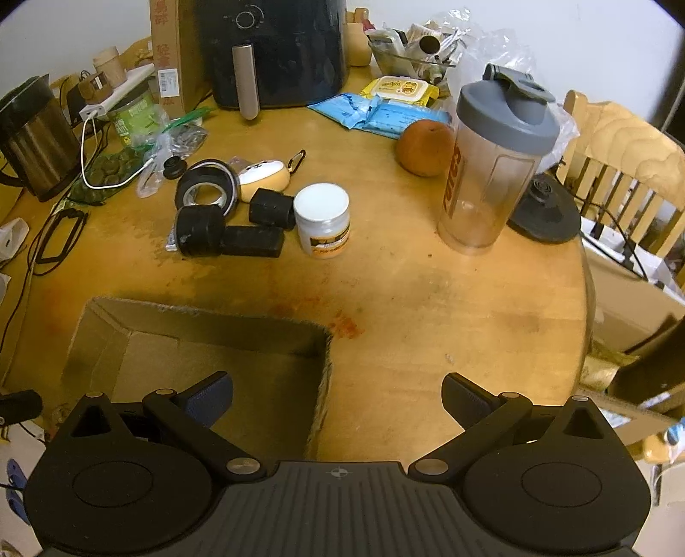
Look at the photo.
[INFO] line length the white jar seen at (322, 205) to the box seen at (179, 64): 43.3 cm
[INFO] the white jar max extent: 7.7 cm
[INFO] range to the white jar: 29.6 cm
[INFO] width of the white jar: 5.2 cm
